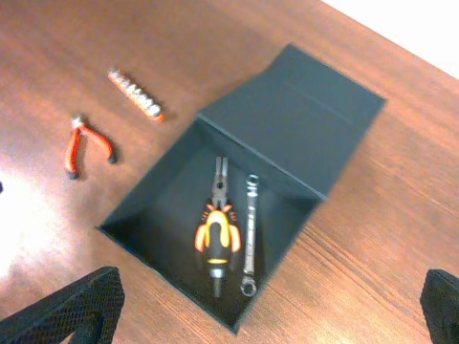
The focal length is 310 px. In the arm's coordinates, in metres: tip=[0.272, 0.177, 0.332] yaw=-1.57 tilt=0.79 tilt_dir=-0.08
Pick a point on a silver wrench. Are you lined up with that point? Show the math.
Silver wrench: pixel (248, 285)
Where the gripper would land if it went straight down: (253, 287)
Gap right in the image ~ -0.006 m
Gap up in the image ~ 0.003 m
Image right, in the arm's axes = (cos(yaw), sin(yaw)) = (cos(-1.57), sin(-1.57)) = (0.001, -1.000)
Image up, in the arm's axes = (-sin(yaw), cos(yaw)) = (1.000, 0.001)
Move = gap right * image right + gap up * image up = -0.006 * (0.001, -1.000) + 0.003 * (1.000, 0.001) = (0.003, 0.006) m
Target = tip + move = (0.272, 0.177) + (0.003, 0.006) = (0.275, 0.183) m
Distance to move = sqrt(0.003**2 + 0.006**2) = 0.007 m
Lined up (within 0.02 m)? 0.007 < 0.02, so yes
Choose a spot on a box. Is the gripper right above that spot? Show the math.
Box: pixel (286, 127)
Where the gripper would land if it went straight down: (253, 287)
Gap right in the image ~ 0.042 m
Gap up in the image ~ 0.218 m
Image right, in the arm's axes = (cos(yaw), sin(yaw)) = (cos(-1.57), sin(-1.57)) = (0.001, -1.000)
Image up, in the arm's axes = (-sin(yaw), cos(yaw)) = (1.000, 0.001)
Move = gap right * image right + gap up * image up = 0.042 * (0.001, -1.000) + 0.218 * (1.000, 0.001) = (0.218, -0.042) m
Target = tip + move = (0.272, 0.177) + (0.218, -0.042) = (0.490, 0.135) m
Distance to move = sqrt(0.218**2 + (-0.042)**2) = 0.222 m
Lined up (within 0.02 m)? 0.222 >= 0.02, so no
